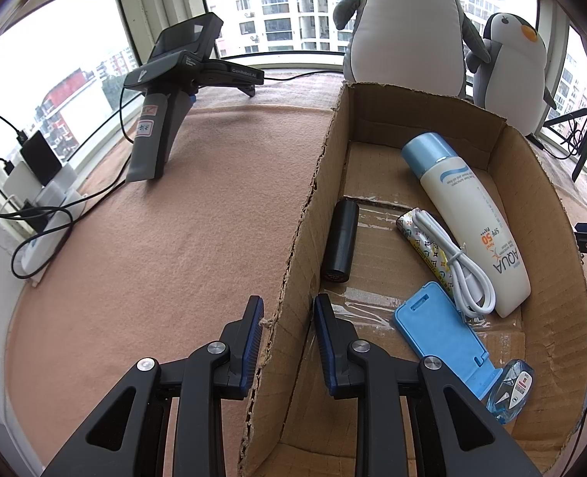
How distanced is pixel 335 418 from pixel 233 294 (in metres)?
0.095

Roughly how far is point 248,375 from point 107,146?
1.338 feet

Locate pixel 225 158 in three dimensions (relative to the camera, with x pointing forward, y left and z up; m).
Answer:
(0.217, 0.066, 0.079)

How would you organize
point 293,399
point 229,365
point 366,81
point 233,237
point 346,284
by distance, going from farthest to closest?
1. point 366,81
2. point 233,237
3. point 346,284
4. point 293,399
5. point 229,365

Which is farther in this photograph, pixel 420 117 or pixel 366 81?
pixel 366 81

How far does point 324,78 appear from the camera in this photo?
1.070 feet

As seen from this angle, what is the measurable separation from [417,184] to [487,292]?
0.340 feet

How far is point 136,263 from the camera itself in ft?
0.525

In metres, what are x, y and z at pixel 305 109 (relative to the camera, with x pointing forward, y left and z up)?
(0.257, -0.015, 0.156)

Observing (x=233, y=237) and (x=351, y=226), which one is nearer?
(x=351, y=226)

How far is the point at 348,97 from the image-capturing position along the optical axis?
17.2cm

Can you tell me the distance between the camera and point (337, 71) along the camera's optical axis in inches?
13.31

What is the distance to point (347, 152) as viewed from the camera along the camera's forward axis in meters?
0.199

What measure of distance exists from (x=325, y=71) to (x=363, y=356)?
42.8 centimetres

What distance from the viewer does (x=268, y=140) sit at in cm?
22.6

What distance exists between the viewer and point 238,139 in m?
0.233

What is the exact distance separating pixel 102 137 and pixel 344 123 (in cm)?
38.4

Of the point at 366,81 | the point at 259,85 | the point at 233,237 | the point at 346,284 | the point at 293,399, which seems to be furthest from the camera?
the point at 259,85

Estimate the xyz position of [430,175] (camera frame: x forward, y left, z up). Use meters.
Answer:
(0.145, -0.097, 0.045)

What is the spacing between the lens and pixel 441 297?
115 millimetres

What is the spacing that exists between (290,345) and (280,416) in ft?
0.122

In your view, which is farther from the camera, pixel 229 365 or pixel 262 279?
pixel 262 279

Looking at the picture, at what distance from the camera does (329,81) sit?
0.318 m
